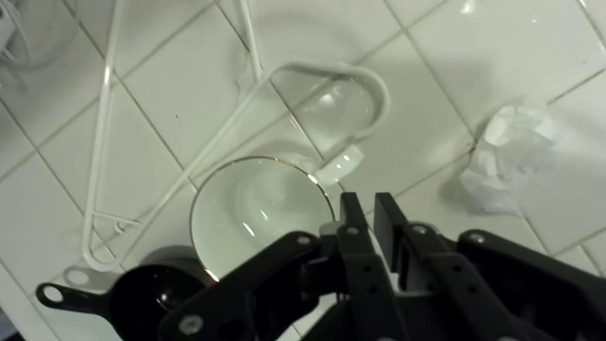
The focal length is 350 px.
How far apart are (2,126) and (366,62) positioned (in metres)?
0.35

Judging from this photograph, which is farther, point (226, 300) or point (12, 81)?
point (12, 81)

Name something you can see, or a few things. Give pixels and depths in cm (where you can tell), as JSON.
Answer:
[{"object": "mug", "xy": [260, 213], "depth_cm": 30.8}, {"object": "crumpled wad", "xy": [502, 163], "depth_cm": 26.8}, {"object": "hanger", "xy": [108, 75]}, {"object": "black cup", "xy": [142, 293], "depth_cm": 32.5}]

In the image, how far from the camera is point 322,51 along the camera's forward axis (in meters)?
0.29

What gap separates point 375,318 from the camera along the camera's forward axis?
7.6 cm

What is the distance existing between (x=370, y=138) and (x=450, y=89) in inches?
2.86

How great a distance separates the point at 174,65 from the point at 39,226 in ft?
0.70

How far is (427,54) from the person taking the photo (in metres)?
0.28

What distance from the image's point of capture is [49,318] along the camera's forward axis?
35.9cm

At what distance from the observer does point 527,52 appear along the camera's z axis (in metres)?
0.27

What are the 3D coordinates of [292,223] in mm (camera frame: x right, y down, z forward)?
(-11, 45, 306)

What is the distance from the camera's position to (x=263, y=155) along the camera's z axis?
308 mm

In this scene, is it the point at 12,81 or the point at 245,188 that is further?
the point at 12,81

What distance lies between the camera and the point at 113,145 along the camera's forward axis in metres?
0.33

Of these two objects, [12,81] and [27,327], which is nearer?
[12,81]

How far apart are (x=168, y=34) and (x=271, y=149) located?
13.6 cm

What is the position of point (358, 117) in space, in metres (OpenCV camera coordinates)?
(0.045, -0.046, 0.293)

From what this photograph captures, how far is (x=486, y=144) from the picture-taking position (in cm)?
26.4
